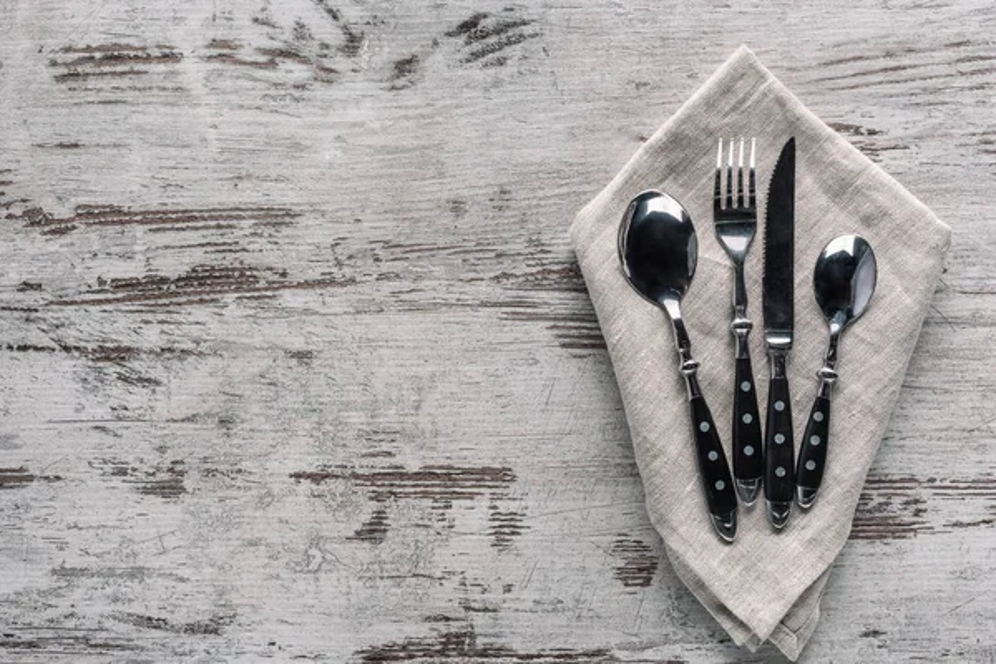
How wide is the linen napkin at (x=865, y=366) from the gripper's point of view in inches?
7 inches

Which is larger when measured along its greatest length, the fork or the spoon handle at (x=706, y=437)?
the fork

who is bigger, the linen napkin at (x=865, y=366) or the knife?
the linen napkin

